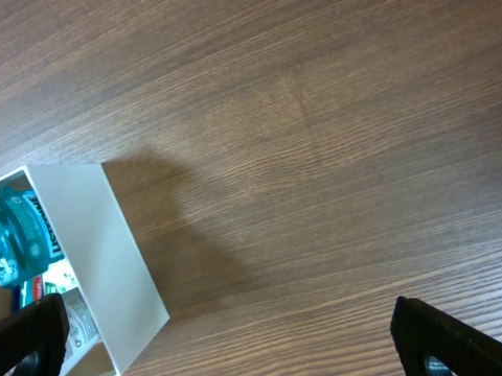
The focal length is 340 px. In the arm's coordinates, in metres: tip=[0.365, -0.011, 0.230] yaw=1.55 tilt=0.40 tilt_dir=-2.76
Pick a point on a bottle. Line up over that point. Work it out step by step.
Bottle: at (3, 241)
Going straight down, the gripper lands at: (280, 206)
Offset right in the picture ≈ -0.185 m
Offset up in the picture ≈ -0.014 m
Picture right, in the arm's axes = (cos(yaw), sin(yaw)) = (cos(1.55), sin(1.55)) = (0.021, 1.000)
Picture up, in the arm's axes = (-sin(yaw), cos(yaw)) = (-1.000, 0.021)
Move = offset right × picture right + offset up × picture up = -0.185 × (0.021, 1.000) + (-0.014) × (-1.000, 0.021) = (0.010, -0.185) m
New position = tip + move = (0.365, -0.011) + (0.010, -0.185) = (0.375, -0.196) m
Distance to move = √(0.010² + (-0.185)²) = 0.185 m
Lined up to begin with (within 0.02 m)? 0.185 ≥ 0.02, so no
